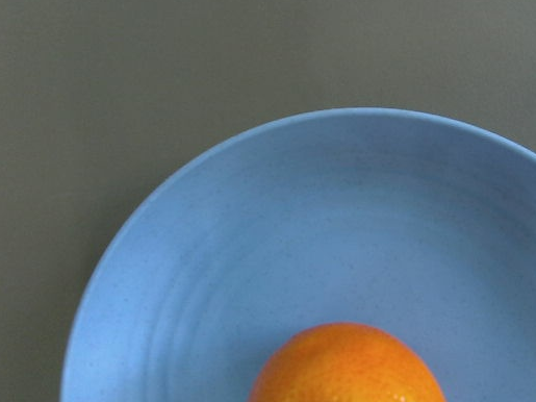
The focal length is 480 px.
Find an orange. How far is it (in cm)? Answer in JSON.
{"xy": [347, 369], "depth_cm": 15.4}
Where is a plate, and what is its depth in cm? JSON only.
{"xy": [304, 224], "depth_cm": 19.7}
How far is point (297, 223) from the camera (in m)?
0.20
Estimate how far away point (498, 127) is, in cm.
19.1
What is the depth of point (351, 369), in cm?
15.4
